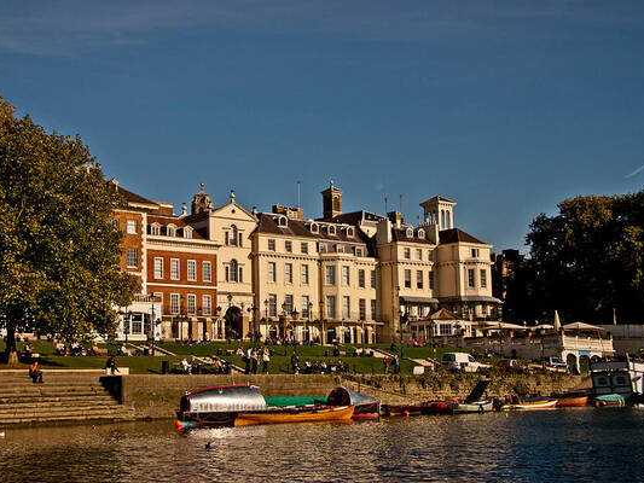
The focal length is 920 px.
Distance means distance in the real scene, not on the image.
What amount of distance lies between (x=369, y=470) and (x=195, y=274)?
166 ft

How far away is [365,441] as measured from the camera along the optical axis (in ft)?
125

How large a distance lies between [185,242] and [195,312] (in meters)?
6.00

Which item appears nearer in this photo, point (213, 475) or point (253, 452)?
point (213, 475)

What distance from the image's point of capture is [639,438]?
39.2 meters

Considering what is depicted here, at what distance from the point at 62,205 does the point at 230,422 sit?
577 inches

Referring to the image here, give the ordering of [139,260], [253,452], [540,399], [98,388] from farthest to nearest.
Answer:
[139,260]
[540,399]
[98,388]
[253,452]

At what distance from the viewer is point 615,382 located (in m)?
67.2

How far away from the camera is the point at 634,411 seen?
57.0 m

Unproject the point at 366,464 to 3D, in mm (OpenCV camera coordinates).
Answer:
(1509, 7527, 31210)

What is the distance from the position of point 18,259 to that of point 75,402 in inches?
338

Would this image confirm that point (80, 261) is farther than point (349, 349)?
No

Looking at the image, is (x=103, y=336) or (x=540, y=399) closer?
(x=103, y=336)

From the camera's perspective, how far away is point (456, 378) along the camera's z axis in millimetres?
62073

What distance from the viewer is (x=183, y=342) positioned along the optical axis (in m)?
69.8

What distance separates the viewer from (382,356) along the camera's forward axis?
70897 mm

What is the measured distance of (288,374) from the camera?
52.4m

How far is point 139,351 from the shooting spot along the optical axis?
201ft

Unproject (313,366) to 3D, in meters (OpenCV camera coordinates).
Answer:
(-0.53, 7.85, 58.03)

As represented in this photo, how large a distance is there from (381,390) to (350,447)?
21.4 meters

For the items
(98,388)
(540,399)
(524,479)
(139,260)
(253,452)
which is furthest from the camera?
(139,260)

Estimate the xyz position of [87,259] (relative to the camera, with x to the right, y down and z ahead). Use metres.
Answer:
(-12.55, 0.94, 49.41)

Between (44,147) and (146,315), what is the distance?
24.4m
